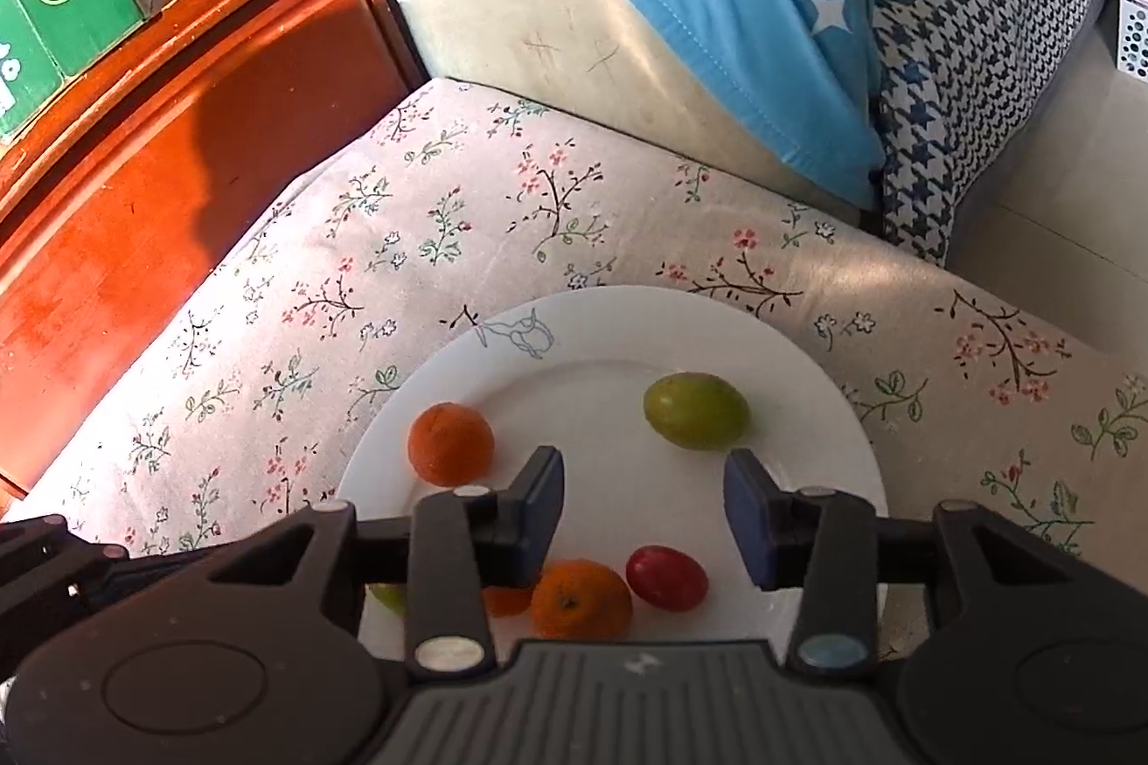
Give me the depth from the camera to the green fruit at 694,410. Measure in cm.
Somewhere near 21.3 centimetres.
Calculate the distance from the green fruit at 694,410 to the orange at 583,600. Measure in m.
roughly 0.072 metres
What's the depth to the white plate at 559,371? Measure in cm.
25.2 centimetres.
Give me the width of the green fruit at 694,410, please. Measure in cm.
It's about 3.6 centimetres across.
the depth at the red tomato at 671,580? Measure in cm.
Roughly 18.3 centimetres from the viewpoint.
